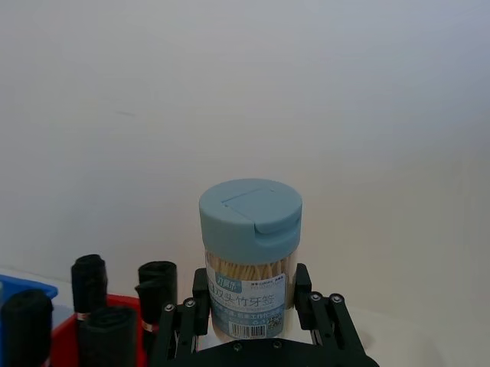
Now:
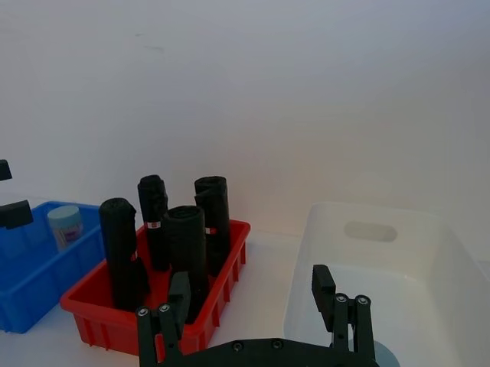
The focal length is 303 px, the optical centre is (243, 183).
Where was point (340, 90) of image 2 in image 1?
[311, 171]
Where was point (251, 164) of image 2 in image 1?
hidden
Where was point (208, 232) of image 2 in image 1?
[150, 329]
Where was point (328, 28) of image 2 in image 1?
[299, 108]
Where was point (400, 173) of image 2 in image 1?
[375, 264]
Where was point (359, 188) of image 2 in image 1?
[332, 277]
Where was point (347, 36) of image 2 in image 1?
[319, 117]
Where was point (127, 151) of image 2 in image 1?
[79, 216]
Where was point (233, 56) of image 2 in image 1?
[201, 127]
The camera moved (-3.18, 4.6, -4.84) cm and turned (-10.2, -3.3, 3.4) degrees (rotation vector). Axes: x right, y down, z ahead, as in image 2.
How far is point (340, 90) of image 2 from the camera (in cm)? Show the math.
Same point in image 1: (311, 171)
Lens distortion: small
Corrected for the turn = (311, 171) rotated by (10.2, 3.3, -3.4) degrees = (329, 111)
Disparity in y = 111 - 90 = 21 px
Pixels from centre = 111 - 183 = -72 px
Depth = (focal length * move down - pixels from centre * move ahead) / disparity = (303 * 4.6 - (-72) * (-4.84)) / 21 = (1393.8 - 348.48) / 21 = 1045.32 / 21 = 49.8 cm
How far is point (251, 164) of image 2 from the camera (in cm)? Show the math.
Same point in image 1: hidden, so can't triangulate
Depth ≈ 58.0 cm
